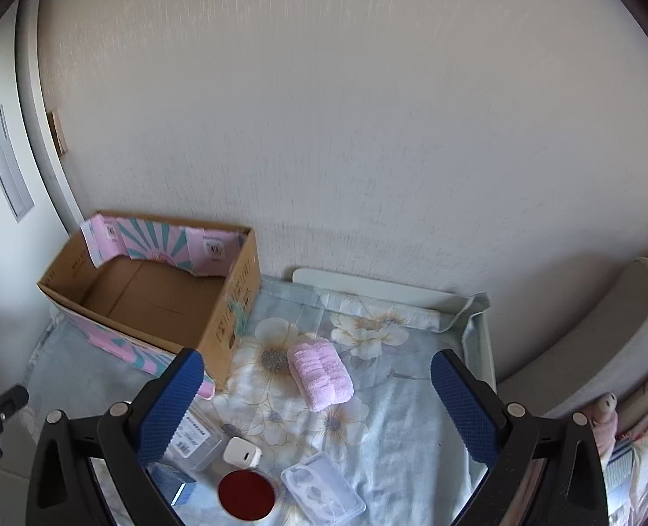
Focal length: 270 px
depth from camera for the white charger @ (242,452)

19 centimeters

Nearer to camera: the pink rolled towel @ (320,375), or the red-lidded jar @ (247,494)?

the red-lidded jar

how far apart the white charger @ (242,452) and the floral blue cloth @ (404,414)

18 centimeters

